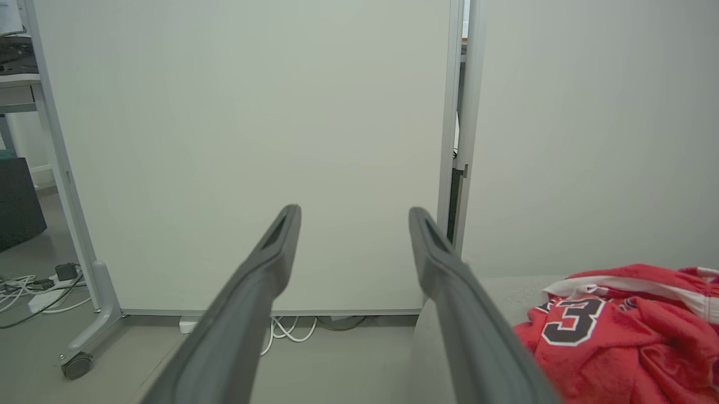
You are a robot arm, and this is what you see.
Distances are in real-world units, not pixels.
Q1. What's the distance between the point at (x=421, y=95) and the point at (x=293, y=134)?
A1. It comes to 12.3 inches.

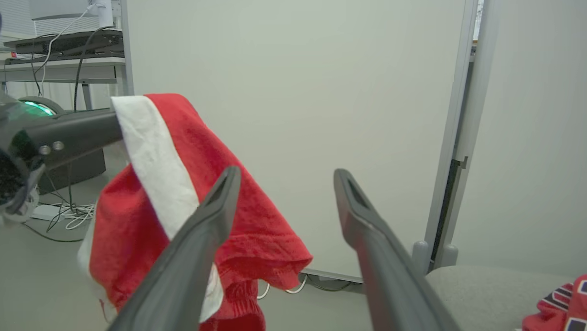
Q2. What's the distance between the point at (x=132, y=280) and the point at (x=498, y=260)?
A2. It comes to 35.1 inches.

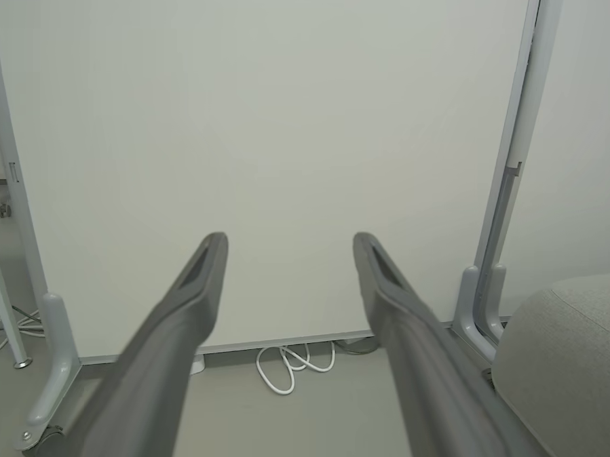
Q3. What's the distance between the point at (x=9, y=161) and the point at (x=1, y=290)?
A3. It comes to 14.5 inches.

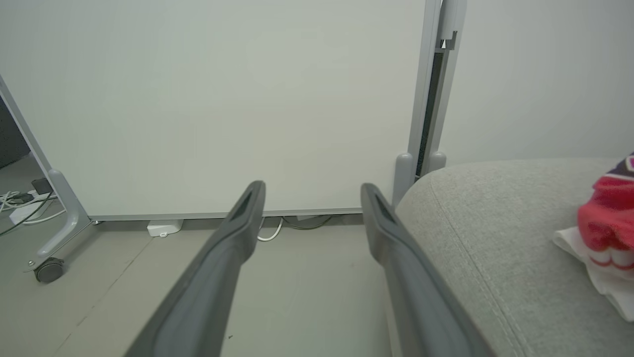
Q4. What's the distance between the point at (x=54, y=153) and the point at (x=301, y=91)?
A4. It comes to 27.3 inches.

